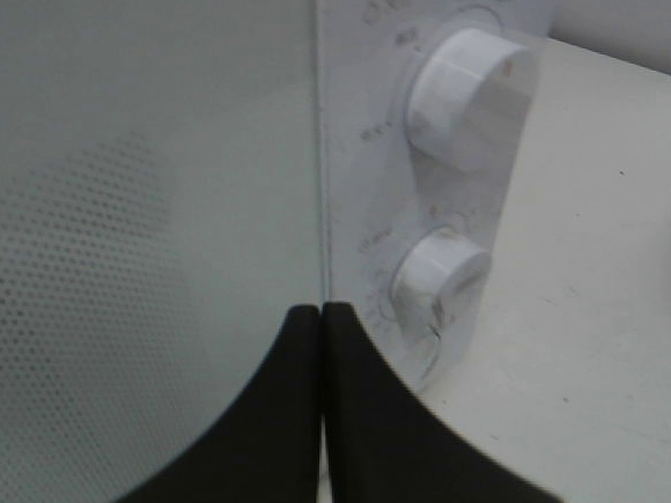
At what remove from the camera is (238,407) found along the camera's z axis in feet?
0.267

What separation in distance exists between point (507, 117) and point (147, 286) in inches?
4.81

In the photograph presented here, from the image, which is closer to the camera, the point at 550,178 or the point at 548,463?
the point at 548,463

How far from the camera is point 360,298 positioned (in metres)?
0.211

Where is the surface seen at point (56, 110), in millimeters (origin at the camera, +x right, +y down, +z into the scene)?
(-52, -26, 105)

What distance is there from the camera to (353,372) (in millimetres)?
91

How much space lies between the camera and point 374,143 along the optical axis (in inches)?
6.74

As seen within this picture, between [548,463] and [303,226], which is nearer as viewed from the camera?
[303,226]

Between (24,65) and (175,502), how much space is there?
7.9 centimetres

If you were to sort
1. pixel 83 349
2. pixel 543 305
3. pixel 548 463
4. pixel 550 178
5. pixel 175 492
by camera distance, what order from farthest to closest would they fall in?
pixel 550 178, pixel 543 305, pixel 548 463, pixel 83 349, pixel 175 492

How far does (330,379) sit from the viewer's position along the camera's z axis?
9.5 centimetres

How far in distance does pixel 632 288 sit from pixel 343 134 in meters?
0.286

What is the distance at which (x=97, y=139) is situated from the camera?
113 mm

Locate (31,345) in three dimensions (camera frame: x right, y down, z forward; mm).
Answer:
(-65, 20, 123)

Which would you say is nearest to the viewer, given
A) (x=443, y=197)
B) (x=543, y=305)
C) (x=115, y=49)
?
(x=115, y=49)

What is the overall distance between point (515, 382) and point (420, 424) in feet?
0.877

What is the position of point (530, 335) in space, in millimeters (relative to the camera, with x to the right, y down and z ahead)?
(115, 50, 346)

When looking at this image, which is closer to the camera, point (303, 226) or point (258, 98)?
point (258, 98)

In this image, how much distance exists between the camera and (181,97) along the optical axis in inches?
4.80

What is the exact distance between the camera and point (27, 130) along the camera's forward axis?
10.3 centimetres

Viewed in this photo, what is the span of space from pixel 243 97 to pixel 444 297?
118mm

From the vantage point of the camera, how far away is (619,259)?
389mm

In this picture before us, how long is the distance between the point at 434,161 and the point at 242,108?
0.283 ft
